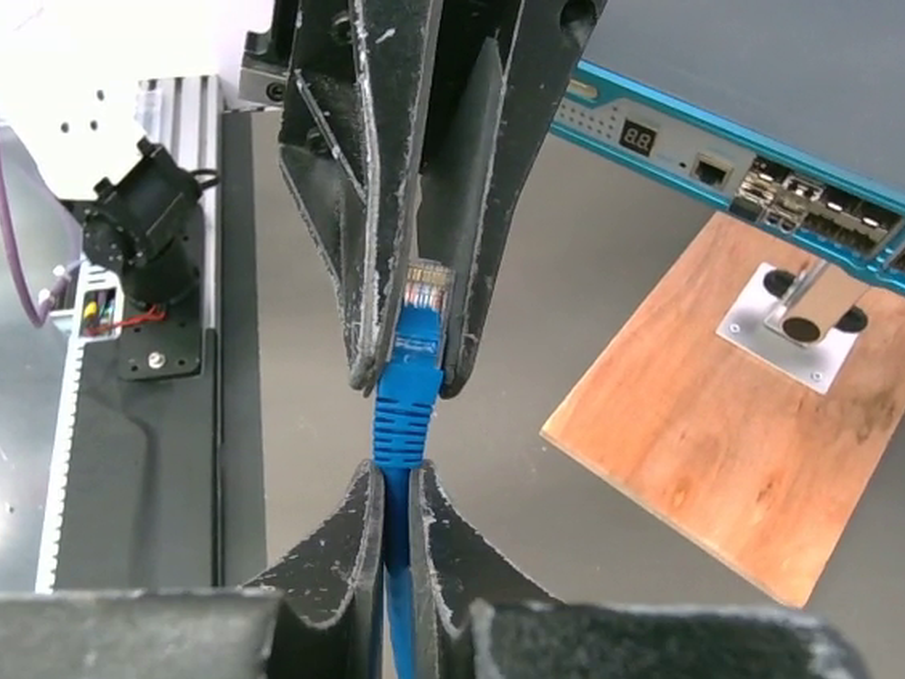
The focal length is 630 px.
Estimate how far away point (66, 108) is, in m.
0.398
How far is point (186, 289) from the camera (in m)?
0.561
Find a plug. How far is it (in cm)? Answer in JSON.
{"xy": [421, 305], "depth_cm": 12.8}
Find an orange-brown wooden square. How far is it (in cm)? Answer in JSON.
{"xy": [706, 434], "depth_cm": 49.9}
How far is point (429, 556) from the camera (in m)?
0.092
